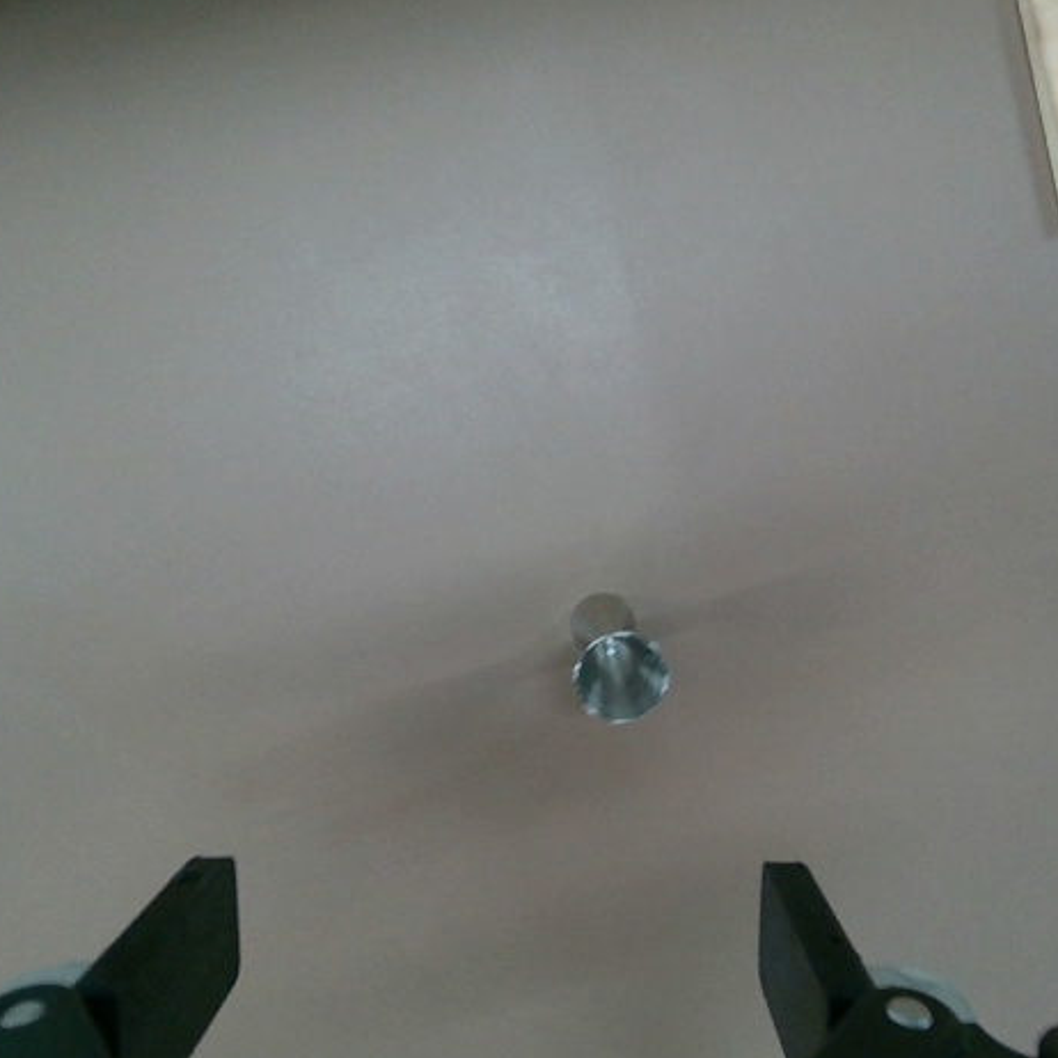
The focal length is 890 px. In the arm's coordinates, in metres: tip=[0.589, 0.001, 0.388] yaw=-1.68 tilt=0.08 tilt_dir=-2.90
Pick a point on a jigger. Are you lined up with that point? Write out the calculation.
Jigger: at (617, 665)
Going straight down, the gripper lands at: (526, 539)
Gap right in the picture ≈ 0.046 m
Gap up in the picture ≈ -0.050 m
Picture right, in the arm's axes = (cos(yaw), sin(yaw)) = (cos(-1.68), sin(-1.68)) = (-0.109, -0.994)
Picture up, in the arm's axes = (-sin(yaw), cos(yaw)) = (0.994, -0.109)
Move = gap right × picture right + gap up × picture up = 0.046 × (-0.109, -0.994) + (-0.050) × (0.994, -0.109) = (-0.055, -0.040) m
Goal = tip + move = (0.589, 0.001) + (-0.055, -0.040) = (0.534, -0.039) m
Length of the move = √((-0.055)² + (-0.040)²) = 0.068 m
Lined up (within 0.02 m)? 0.068 ≥ 0.02, so no
